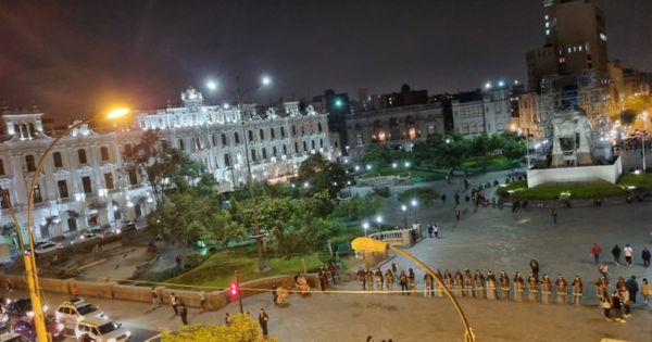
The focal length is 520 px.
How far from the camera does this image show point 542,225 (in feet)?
121

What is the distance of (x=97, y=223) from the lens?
182 ft

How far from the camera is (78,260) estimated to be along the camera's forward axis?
1604 inches

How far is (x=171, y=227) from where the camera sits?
36.1 m

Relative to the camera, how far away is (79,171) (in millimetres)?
54531

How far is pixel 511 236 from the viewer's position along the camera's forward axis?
113 ft

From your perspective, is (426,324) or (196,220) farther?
(196,220)

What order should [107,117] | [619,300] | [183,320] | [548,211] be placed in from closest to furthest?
[107,117]
[619,300]
[183,320]
[548,211]

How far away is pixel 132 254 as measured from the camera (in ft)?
139

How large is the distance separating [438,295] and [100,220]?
43.2 meters

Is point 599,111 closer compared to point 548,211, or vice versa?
point 548,211

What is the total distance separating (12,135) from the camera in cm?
4866

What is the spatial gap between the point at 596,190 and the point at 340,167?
25.4 m

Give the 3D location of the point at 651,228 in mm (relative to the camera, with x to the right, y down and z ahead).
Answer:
(19881, 3518, 32031)

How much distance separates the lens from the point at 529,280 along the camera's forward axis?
70.7 feet

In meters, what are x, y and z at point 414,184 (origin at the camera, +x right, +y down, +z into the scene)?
(11.57, 1.70, 68.50)

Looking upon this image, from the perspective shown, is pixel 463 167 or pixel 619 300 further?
pixel 463 167

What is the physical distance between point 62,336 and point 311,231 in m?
15.6

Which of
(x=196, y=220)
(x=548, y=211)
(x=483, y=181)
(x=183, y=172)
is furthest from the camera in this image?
(x=483, y=181)

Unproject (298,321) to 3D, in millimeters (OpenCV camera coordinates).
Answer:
(-1162, 6333, 21984)

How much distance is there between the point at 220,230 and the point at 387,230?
1260cm

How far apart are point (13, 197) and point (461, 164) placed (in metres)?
56.0

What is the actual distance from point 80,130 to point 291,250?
32.6 metres
